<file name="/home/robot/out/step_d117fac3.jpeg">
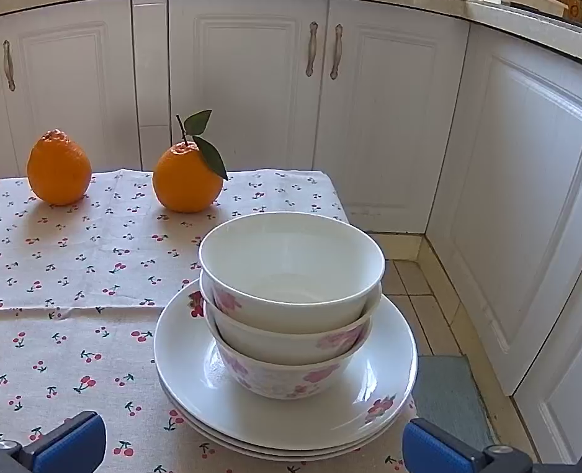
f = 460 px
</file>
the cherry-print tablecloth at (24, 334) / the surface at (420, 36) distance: 111 centimetres
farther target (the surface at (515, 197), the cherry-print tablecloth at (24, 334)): the surface at (515, 197)
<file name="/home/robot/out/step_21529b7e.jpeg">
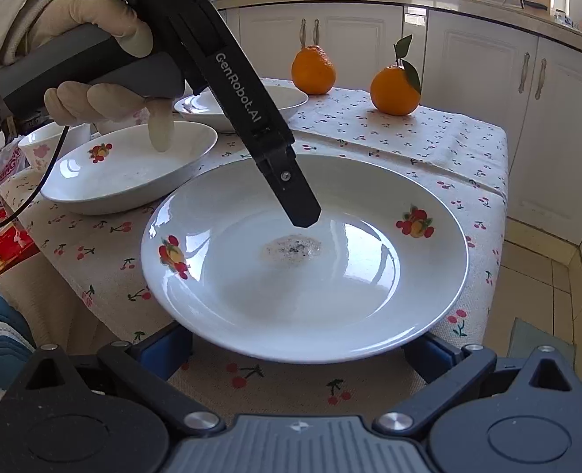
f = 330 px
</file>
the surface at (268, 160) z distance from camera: 14 centimetres
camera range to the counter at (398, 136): 40 centimetres
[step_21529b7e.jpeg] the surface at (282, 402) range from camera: 13 centimetres
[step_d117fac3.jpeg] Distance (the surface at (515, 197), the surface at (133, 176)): 77 centimetres
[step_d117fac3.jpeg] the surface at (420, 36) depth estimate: 108 centimetres
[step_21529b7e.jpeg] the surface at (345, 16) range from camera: 101 centimetres
